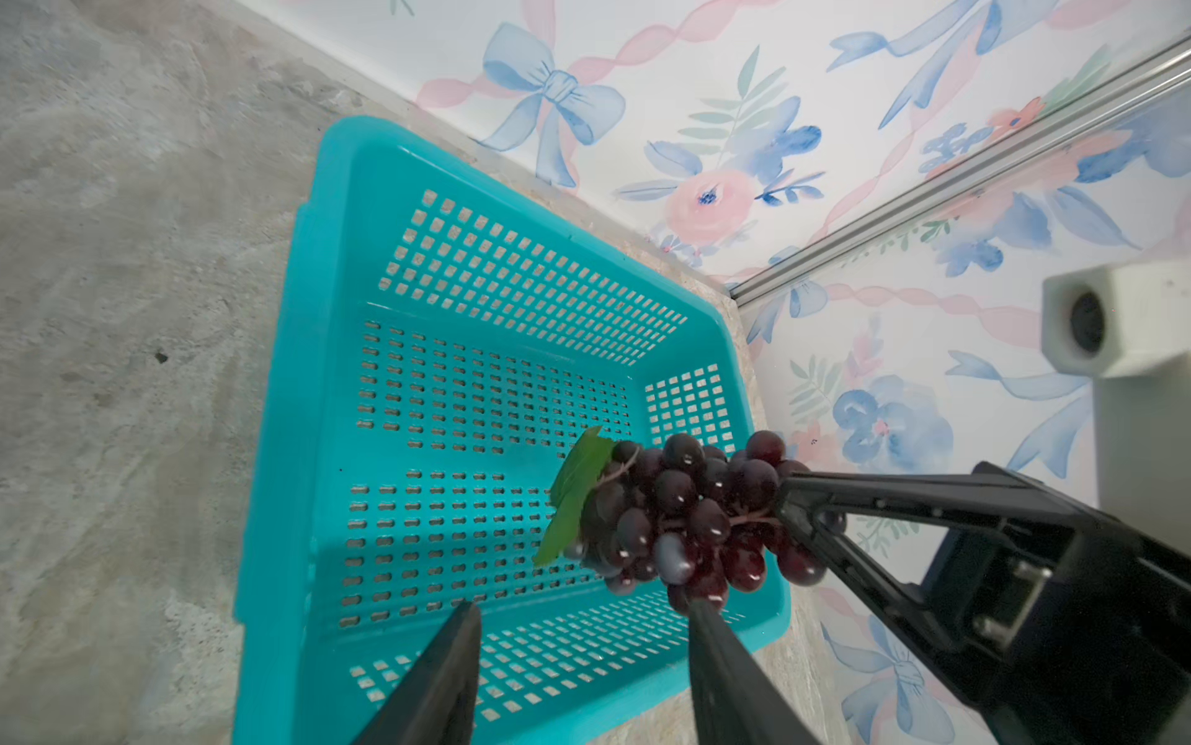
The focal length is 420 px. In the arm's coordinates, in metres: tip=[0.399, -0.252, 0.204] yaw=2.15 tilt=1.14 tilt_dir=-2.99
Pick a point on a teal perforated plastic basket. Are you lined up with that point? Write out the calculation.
Teal perforated plastic basket: at (473, 332)
Where the gripper would land, going straight down: (345, 621)
Error right in the image: about 0.041 m
Error up in the image: about 0.182 m
Image right, in the arm's axes = (cos(yaw), sin(yaw)) = (cos(2.15), sin(2.15)) = (-0.547, 0.837)
Image up, in the arm's axes = (-sin(yaw), cos(yaw)) = (-0.837, -0.547)
Move = error right * image right + error up * image up = 0.041 * (-0.547, 0.837) + 0.182 * (-0.837, -0.547) = (-0.175, -0.065) m
New position = tip + move = (0.399, -0.252) + (-0.175, -0.065) = (0.224, -0.317) m
Length of the move = sqrt((-0.175)^2 + (-0.065)^2) = 0.187 m
Lined up (within 0.02 m)? 0.187 >= 0.02, so no
